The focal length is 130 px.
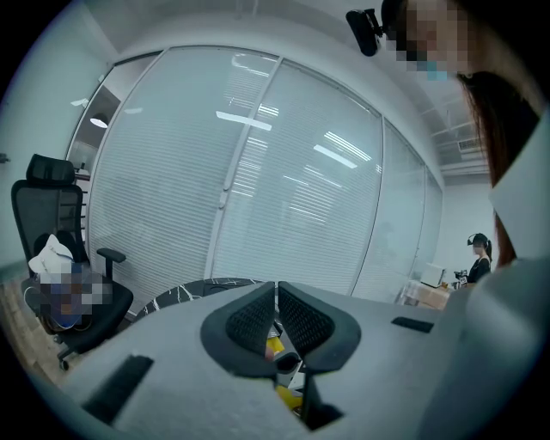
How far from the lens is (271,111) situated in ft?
2.243

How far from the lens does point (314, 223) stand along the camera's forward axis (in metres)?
0.782

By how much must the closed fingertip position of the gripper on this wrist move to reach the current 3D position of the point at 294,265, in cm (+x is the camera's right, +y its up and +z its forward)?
(10.8, -24.1, 66.1)

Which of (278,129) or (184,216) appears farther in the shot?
(278,129)

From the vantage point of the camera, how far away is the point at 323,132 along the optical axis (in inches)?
30.00

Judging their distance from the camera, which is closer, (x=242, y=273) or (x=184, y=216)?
(x=184, y=216)

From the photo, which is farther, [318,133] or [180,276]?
[318,133]

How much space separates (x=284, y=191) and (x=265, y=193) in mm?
110

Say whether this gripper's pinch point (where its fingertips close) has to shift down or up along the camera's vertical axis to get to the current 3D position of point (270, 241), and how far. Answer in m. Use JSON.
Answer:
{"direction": "down", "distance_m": 0.075}

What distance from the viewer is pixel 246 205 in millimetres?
691

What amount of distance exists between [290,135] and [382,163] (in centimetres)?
85.7

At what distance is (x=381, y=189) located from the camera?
894 millimetres

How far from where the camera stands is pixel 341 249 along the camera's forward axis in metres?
0.840

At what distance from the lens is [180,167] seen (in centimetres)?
59.9

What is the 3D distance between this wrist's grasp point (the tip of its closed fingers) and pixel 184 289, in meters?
0.570

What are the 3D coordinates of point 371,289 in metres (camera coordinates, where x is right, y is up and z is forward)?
(0.891, -0.657, 0.955)

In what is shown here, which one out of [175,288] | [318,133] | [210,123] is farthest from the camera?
[318,133]

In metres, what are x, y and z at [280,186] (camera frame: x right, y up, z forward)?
(0.028, 0.181, 0.725)

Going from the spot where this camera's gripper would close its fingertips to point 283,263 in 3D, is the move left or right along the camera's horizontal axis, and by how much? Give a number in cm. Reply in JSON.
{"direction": "right", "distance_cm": 3.7}

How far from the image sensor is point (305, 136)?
73.8 cm

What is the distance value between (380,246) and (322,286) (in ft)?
2.061

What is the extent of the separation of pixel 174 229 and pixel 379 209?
1.452 metres

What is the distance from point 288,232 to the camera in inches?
29.54

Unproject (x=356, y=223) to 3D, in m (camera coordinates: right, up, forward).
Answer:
(0.584, -0.032, 0.853)

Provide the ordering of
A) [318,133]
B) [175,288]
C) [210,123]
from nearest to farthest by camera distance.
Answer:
[175,288] → [210,123] → [318,133]

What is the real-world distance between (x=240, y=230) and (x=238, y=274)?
26.1 centimetres

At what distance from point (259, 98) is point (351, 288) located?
1.539 m
